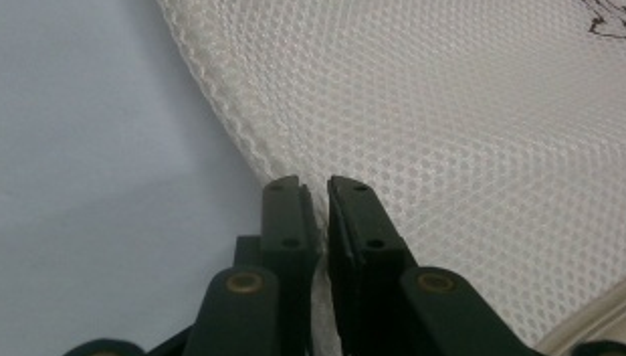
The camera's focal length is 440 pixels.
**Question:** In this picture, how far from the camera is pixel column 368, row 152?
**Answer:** 14.9cm

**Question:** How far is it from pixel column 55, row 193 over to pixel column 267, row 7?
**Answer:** 9.0cm

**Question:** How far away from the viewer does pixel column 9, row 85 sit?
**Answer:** 12.3cm

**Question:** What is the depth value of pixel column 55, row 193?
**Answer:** 12.0cm

